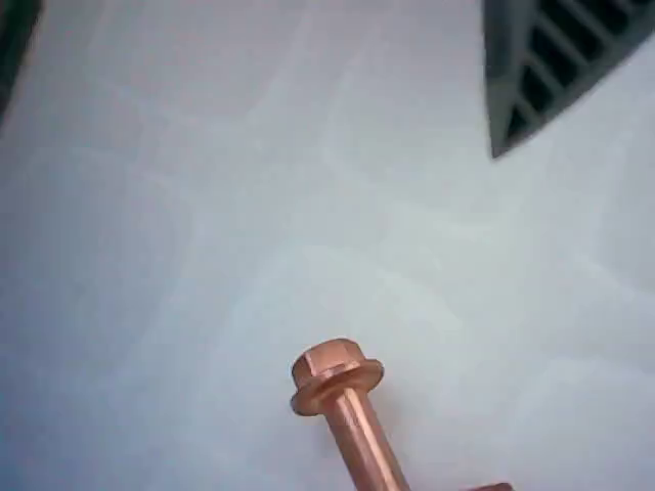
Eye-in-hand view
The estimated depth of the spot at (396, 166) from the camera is 228 millimeters.
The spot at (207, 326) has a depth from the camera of 243 millimeters.
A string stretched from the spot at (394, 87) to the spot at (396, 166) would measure 37 millimeters.
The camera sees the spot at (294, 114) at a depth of 221 millimeters.
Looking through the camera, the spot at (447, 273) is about 241 millimeters away.
